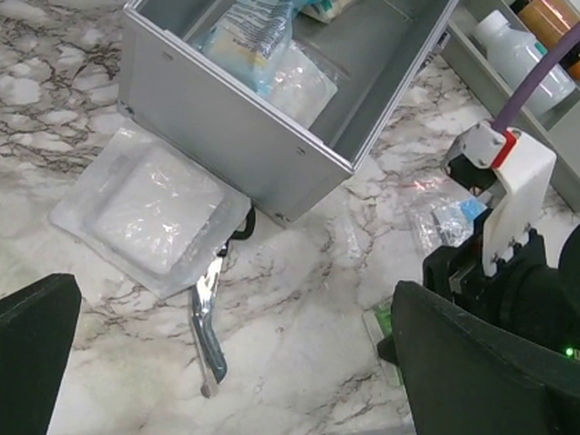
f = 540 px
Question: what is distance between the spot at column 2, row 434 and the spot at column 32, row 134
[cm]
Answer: I get 31.5 centimetres.

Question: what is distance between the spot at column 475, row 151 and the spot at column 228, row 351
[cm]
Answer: I get 20.8 centimetres.

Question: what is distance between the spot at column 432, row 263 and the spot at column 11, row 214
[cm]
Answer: I get 27.3 centimetres.

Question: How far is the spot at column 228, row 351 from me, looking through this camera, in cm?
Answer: About 37.5 centimetres.

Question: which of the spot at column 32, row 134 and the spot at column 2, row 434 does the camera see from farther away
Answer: The spot at column 32, row 134 is further away.

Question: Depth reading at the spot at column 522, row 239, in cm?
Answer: That's 31.8 centimetres.

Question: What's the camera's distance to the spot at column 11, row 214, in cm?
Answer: The camera is 35.2 centimetres from the spot at column 11, row 214.

